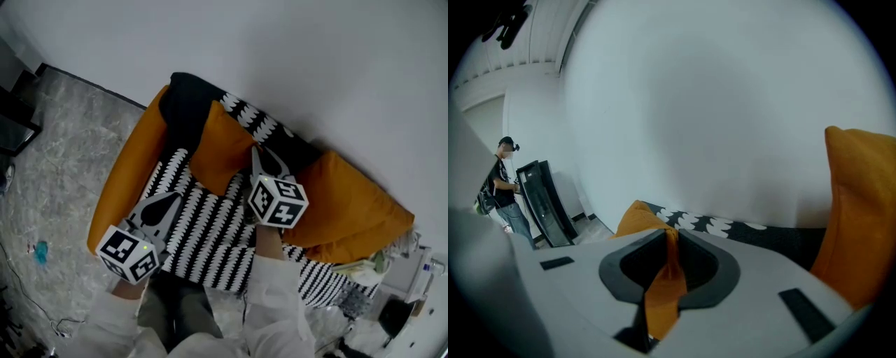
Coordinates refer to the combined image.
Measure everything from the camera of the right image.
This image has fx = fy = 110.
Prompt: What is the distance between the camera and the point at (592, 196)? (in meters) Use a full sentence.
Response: The point at (592, 196) sits 0.937m from the camera.

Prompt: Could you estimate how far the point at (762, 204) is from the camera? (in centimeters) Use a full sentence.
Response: The distance between the lens and the point at (762, 204) is 15.2cm.

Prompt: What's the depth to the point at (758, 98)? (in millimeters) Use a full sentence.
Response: From where the picture was taken, the point at (758, 98) is about 112mm away.

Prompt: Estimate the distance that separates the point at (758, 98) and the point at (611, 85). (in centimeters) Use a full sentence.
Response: The vector from the point at (758, 98) to the point at (611, 85) has a length of 45.4cm.

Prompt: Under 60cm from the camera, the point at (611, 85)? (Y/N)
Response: Y

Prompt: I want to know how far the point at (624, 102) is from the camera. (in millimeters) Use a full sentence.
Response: Along the camera's viewing axis, the point at (624, 102) is 273mm out.

